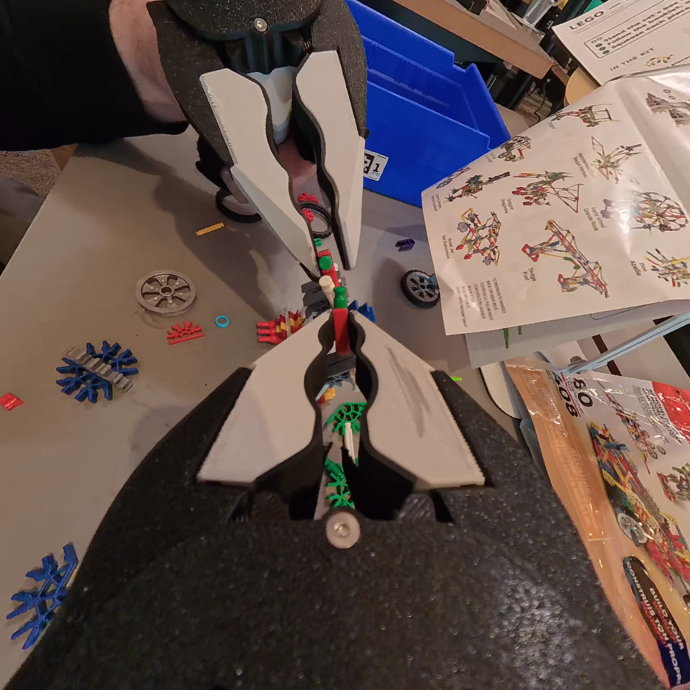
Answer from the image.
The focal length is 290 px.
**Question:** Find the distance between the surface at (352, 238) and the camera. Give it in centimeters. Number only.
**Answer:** 15.1

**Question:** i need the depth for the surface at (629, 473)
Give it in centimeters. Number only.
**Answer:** 28.2

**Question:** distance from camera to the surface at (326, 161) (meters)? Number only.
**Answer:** 0.142

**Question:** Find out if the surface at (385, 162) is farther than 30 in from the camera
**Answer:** No

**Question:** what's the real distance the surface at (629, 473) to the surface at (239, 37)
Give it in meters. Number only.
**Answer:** 0.445

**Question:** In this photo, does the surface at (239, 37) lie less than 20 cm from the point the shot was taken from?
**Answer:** Yes

